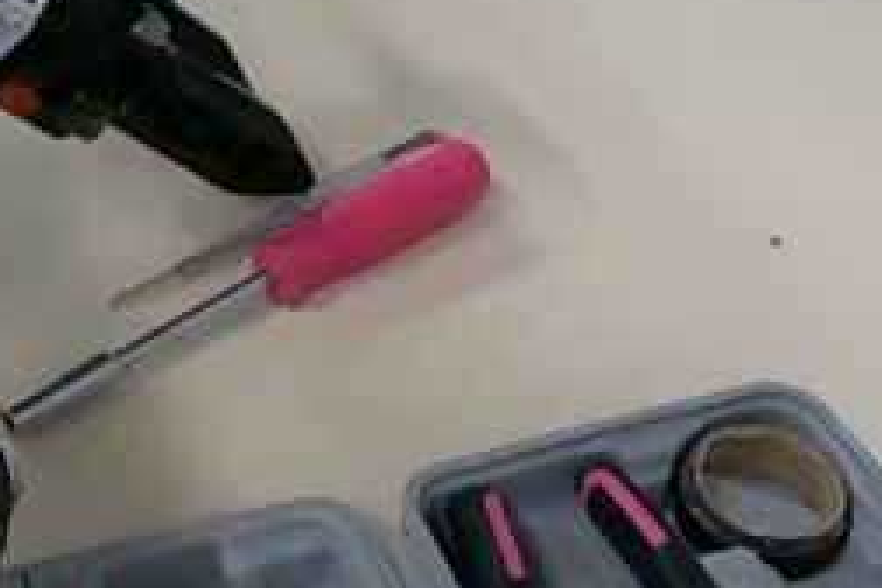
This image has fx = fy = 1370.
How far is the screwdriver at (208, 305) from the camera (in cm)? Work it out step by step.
True span ≈ 15.9 cm
Opposite edges: (4, 412), (485, 162)
Apparent span = √((485 - 4)² + (412 - 162)²) = 542 px
Depth = focal length · true span / apparent span = 1370 · 15.9 / 542 = 40.2 cm
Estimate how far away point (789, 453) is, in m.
0.333
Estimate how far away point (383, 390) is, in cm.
36.7
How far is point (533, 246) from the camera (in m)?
0.416
